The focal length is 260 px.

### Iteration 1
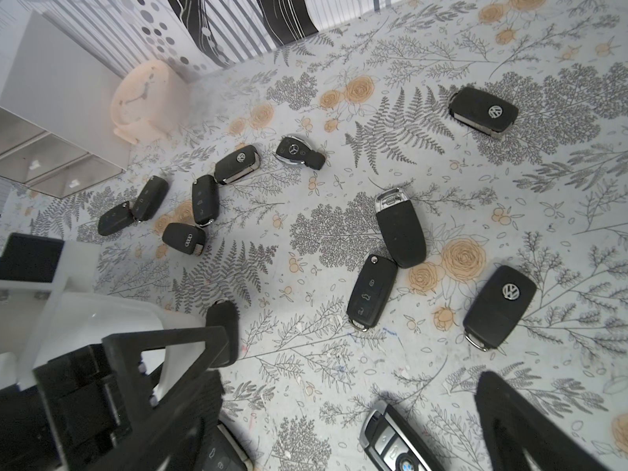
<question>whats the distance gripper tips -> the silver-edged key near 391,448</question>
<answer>0.167 m</answer>

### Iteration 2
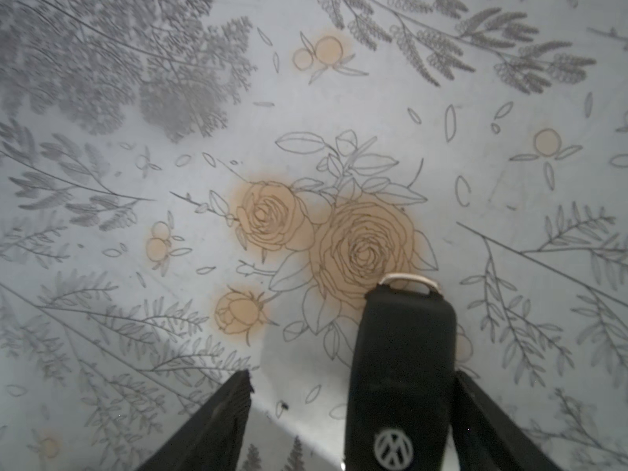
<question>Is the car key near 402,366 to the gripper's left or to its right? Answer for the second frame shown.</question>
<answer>right</answer>
